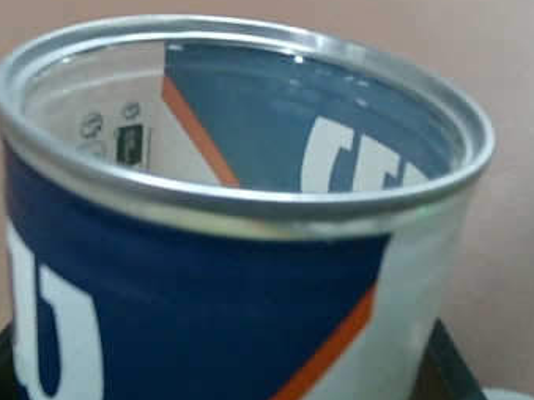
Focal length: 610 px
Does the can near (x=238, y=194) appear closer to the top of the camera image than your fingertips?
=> yes
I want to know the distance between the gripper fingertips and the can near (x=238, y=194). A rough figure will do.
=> 9cm
